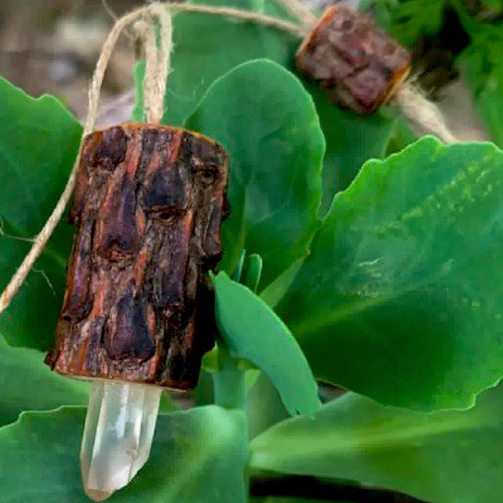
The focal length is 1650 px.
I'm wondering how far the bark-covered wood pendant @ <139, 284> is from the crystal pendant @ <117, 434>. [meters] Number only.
0.024
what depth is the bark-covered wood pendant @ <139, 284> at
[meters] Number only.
0.266
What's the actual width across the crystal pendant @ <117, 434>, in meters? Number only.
0.011
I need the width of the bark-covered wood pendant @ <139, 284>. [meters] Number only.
0.023
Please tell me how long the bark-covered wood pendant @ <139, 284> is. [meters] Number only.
0.060
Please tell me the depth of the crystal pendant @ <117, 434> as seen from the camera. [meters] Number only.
0.267
